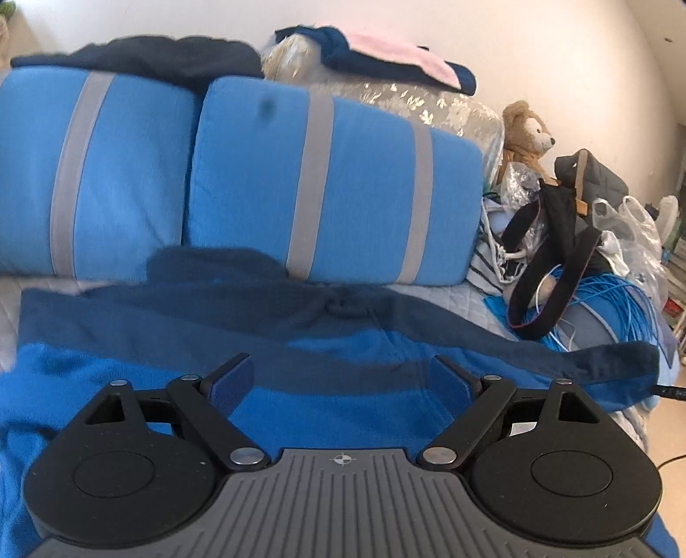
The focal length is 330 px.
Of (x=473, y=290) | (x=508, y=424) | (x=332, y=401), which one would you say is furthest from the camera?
(x=473, y=290)

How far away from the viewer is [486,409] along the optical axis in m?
0.076

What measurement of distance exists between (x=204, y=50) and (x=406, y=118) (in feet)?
1.280

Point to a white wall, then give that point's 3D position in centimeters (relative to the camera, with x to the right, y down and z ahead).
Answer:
[542, 58], at (75.6, -84.3, 84.4)

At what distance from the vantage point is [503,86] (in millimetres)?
857

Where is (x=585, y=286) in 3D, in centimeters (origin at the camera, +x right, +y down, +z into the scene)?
(51.9, 1.1, 55.3)

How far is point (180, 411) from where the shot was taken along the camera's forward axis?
0.075 metres

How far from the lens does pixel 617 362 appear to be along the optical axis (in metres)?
0.407

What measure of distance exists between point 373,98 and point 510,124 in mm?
513

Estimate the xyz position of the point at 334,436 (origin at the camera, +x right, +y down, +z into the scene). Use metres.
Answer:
(-0.007, 0.124, 0.235)

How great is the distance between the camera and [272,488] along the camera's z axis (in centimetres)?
5.0

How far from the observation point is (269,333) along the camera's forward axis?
367mm

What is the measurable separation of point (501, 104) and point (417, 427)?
1.067m

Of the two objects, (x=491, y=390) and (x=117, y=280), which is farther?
(x=117, y=280)

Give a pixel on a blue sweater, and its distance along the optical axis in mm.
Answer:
(337, 413), 263 mm

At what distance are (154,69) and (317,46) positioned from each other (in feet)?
0.976

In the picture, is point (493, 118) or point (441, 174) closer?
point (441, 174)

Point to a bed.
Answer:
(437, 295)

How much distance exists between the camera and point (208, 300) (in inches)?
14.01

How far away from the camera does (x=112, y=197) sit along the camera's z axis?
33.1 cm
